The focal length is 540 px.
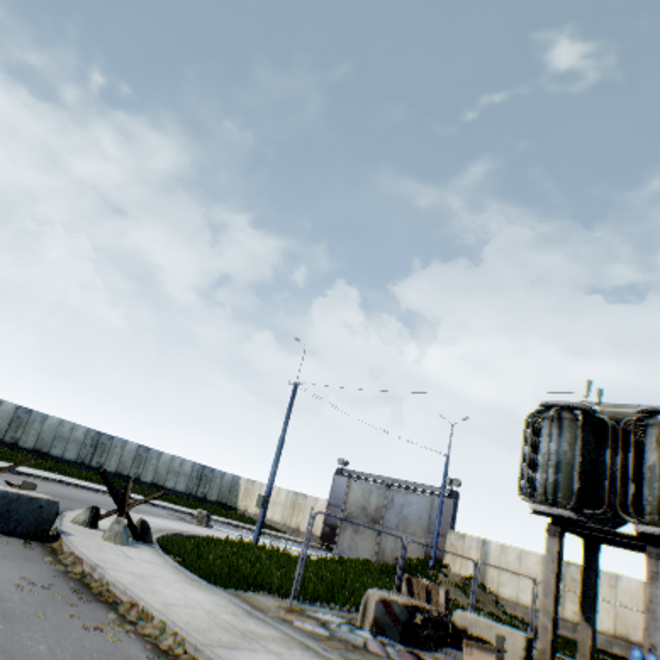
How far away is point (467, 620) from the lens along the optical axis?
1527cm

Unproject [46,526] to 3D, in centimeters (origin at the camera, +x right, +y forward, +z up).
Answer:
(-680, 1245, -469)

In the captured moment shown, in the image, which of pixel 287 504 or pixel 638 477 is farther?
pixel 287 504

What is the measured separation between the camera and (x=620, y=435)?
49.8ft

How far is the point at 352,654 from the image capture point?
1039 centimetres

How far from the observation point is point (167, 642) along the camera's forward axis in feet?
26.1

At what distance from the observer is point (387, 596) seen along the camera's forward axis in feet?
43.0

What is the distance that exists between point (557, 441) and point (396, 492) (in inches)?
1106

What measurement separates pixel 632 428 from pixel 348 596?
9.49 m

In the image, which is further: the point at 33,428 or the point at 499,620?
the point at 33,428

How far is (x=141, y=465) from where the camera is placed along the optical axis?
46786mm

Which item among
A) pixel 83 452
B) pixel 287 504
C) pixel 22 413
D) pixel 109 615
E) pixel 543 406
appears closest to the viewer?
pixel 109 615

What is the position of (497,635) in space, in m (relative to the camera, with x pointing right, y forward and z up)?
(3.59, 13.47, -6.82)

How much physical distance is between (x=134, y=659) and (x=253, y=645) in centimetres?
225

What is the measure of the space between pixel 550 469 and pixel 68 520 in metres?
13.3

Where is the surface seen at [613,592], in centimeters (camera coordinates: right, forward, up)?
(1400, 3130, -1331)

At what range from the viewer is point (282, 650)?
8945 millimetres

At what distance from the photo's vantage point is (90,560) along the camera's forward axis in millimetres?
10701

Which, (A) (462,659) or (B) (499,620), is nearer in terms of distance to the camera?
(A) (462,659)

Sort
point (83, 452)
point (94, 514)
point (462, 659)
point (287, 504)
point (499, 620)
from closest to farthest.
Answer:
point (462, 659), point (94, 514), point (499, 620), point (83, 452), point (287, 504)

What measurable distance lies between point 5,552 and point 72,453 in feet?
119

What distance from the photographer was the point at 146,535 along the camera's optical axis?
15.7m

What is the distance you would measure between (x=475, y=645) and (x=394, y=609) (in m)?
2.02
